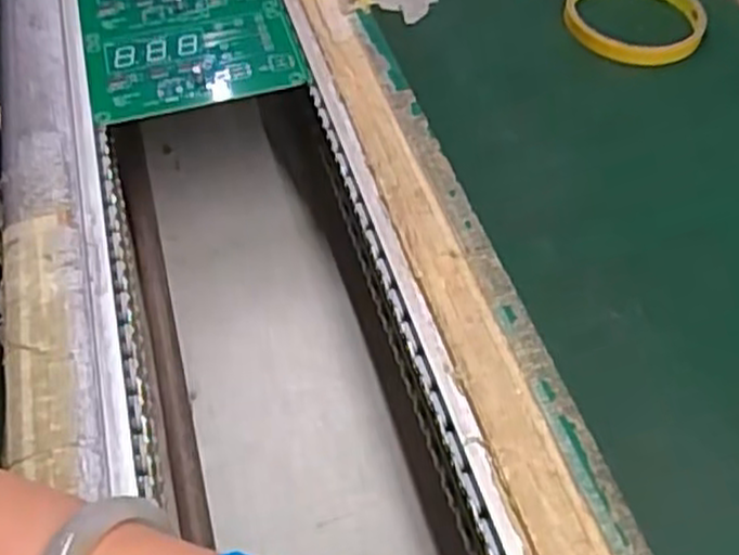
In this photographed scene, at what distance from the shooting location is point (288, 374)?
1.558 feet

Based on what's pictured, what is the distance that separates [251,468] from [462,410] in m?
0.158

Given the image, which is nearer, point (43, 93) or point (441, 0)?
point (43, 93)

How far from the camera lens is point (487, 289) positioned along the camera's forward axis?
0.361 m

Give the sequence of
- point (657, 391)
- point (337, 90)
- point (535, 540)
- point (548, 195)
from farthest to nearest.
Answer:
point (337, 90) > point (548, 195) > point (657, 391) > point (535, 540)

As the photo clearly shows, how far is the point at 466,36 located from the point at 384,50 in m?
0.055

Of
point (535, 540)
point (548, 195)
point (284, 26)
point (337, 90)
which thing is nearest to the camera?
point (535, 540)

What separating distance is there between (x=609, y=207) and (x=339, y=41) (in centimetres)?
19.3

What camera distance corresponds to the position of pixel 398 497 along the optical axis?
17.08 inches

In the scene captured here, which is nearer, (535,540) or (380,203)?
(535,540)

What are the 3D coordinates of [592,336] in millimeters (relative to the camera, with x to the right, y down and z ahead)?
(94, 25, 344)

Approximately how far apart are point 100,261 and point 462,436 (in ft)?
0.618

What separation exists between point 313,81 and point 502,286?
18.4cm

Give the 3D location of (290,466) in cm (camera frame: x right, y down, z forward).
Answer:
(-4.2, 10.1, 44.4)

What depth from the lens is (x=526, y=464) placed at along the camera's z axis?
312 millimetres

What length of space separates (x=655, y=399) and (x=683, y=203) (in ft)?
0.420

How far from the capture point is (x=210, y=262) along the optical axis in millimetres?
539

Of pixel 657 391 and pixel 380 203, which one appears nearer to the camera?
pixel 657 391

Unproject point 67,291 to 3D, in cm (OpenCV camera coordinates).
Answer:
(-13.6, 0.6, 37.0)

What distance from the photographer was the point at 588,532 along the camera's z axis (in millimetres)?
295

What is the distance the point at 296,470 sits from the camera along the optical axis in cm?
44.2

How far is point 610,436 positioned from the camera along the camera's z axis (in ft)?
1.049

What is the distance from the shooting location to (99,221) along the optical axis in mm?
403
